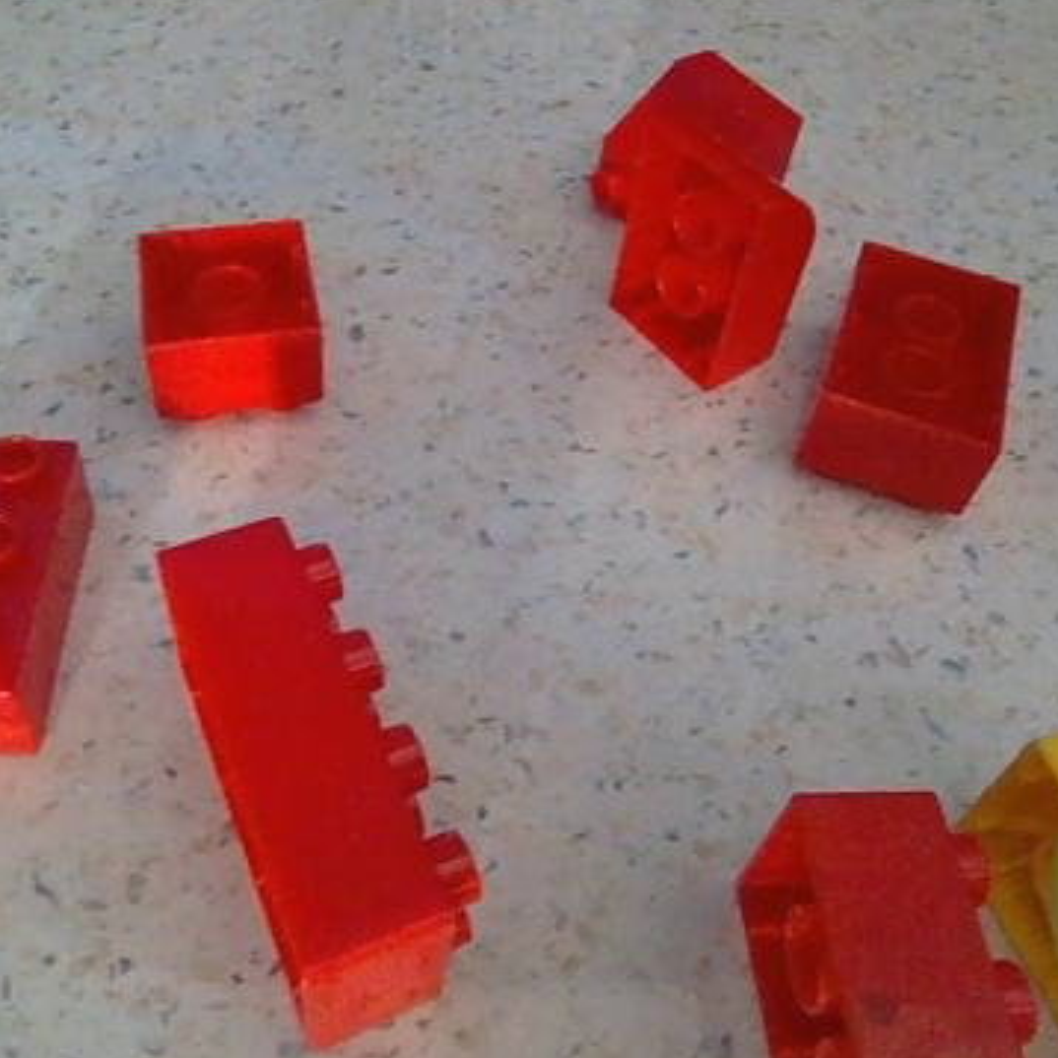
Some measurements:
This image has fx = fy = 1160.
1. What distance separates the long red lego at (320,769) from the camera?
A) 41 millimeters B) 272 millimeters C) 77 millimeters D) 144 millimeters
D
2. how wide the long red lego at (320,769) is?
A) 42 millimeters B) 24 millimeters C) 8 millimeters D) 14 millimeters
B
3. I need the length of the long red lego at (320,769).
A) 147 millimeters B) 701 millimeters C) 321 millimeters D) 67 millimeters
D
